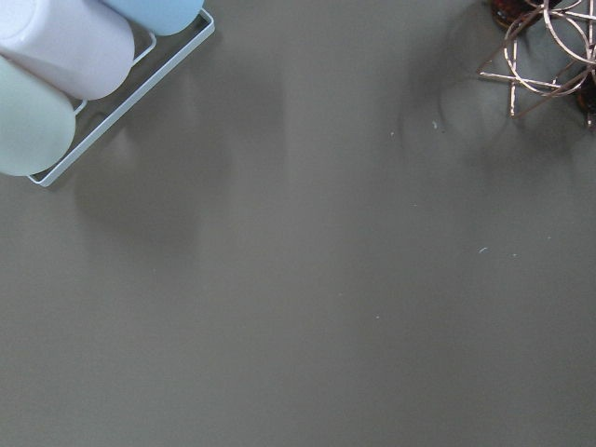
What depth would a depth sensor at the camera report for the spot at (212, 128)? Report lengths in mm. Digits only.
422
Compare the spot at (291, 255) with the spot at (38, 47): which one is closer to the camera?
spot at (38, 47)
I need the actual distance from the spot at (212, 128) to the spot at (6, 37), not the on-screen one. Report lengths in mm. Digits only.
188
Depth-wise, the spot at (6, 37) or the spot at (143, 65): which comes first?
spot at (6, 37)
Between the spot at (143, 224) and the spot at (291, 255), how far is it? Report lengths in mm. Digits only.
141
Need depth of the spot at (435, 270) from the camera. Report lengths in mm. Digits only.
426
